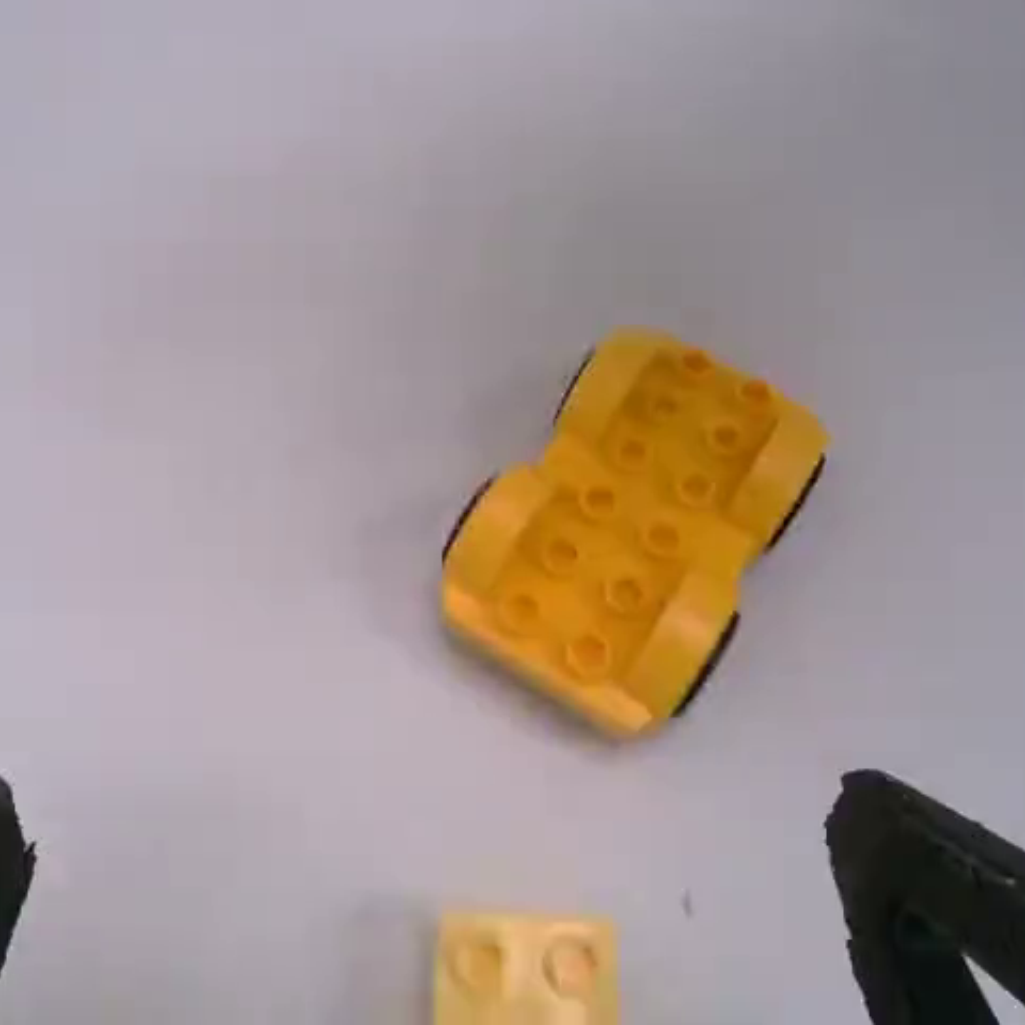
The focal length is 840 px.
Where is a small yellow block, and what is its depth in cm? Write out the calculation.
Location: (509, 970)
Opposite edges: (434, 968), (616, 968)
Size in pixels = 616 − 434 = 182 px
Real size ≈ 3.2 cm
Distance = focal length × real size / size in pixels = 840 × 3.2 / 182 = 14.8 cm
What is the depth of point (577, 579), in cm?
18.1
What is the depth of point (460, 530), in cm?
18.0
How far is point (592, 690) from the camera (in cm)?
16.9
